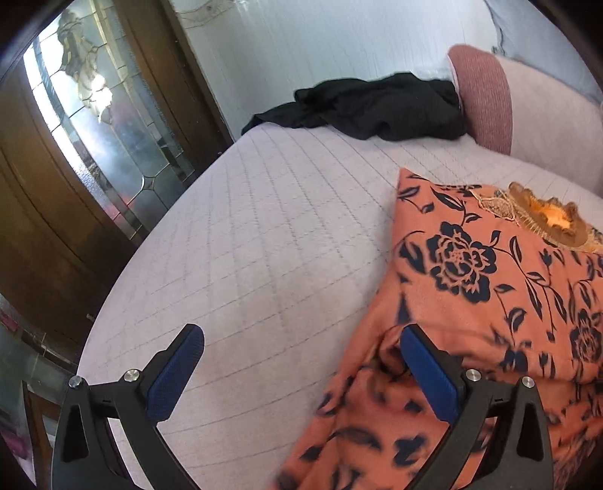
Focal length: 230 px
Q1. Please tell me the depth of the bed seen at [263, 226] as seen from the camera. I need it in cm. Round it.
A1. 30 centimeters

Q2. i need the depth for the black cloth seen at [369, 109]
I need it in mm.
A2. 361 millimeters

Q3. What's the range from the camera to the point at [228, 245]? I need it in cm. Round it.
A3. 29 centimeters

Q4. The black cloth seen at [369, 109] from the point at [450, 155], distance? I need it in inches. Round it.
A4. 7 inches

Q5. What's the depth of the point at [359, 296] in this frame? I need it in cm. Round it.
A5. 20 centimeters

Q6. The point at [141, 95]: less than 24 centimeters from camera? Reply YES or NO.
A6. NO

